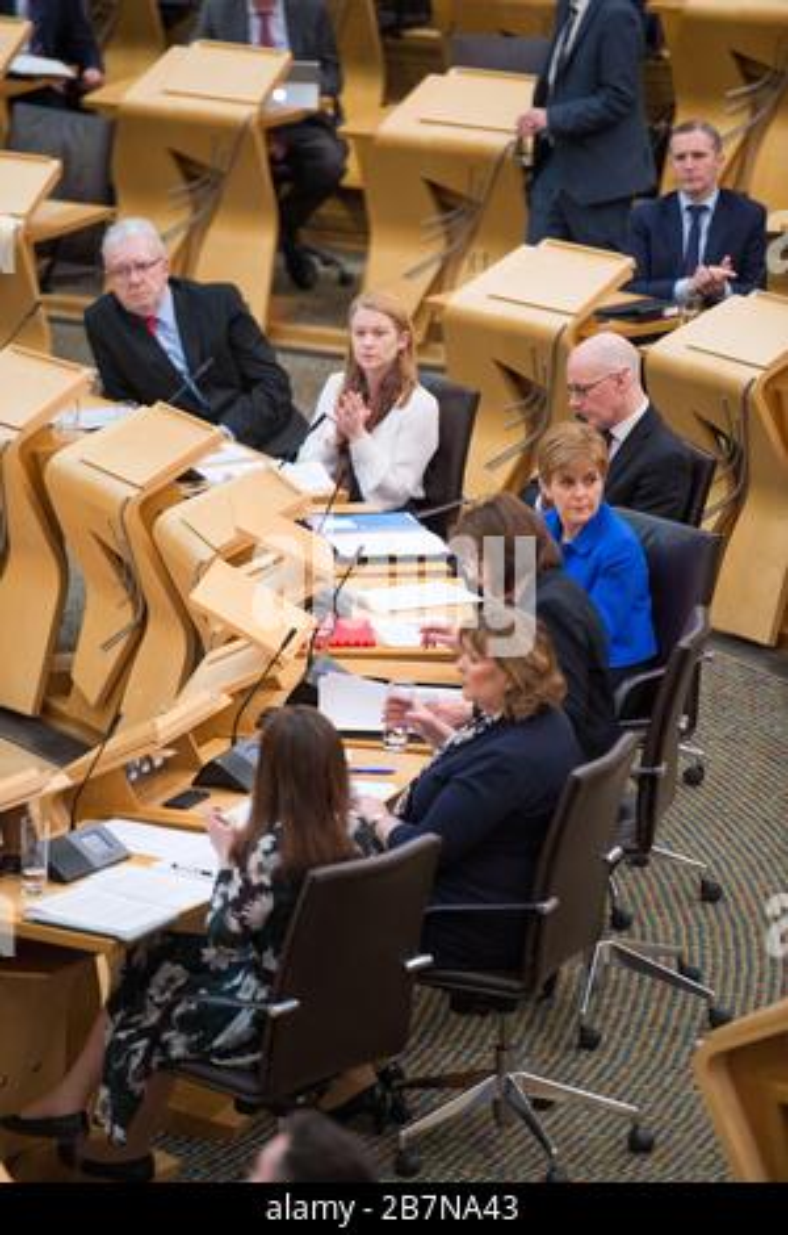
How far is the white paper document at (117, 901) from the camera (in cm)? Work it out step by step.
Edge pixels: (23, 915), (211, 881)
Actual span across the view ≈ 33.9 cm
Apparent span = √((211 − 23)² + (915 − 881)²) = 191 px
Focal length ≈ 5080 px
Distance from the camera = focal length × actual span / apparent span = 5080 × 33.9 / 191 = 901.6 cm
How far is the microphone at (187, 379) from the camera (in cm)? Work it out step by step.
Edge pixels: (204, 362), (204, 405)
Actual span across the view ≈ 12.7 cm
Apparent span = 405 − 362 = 43 px
Distance from the camera = focal length × actual span / apparent span = 5080 × 12.7 / 43 = 1500.4 cm
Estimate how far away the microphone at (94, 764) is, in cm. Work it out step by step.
Edge pixels: (118, 711), (69, 827)
Actual span across the view ≈ 24.0 cm
Apparent span = √((118 − 69)² + (827 − 711)²) = 126 px
Distance from the camera = focal length × actual span / apparent span = 5080 × 24.0 / 126 = 967.6 cm
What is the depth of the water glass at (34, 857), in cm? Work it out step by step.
Edge pixels: (34, 807), (34, 896)
Actual span across the view ≈ 16.1 cm
Apparent span = 896 − 807 = 89 px
Distance from the camera = focal length × actual span / apparent span = 5080 × 16.1 / 89 = 919.0 cm
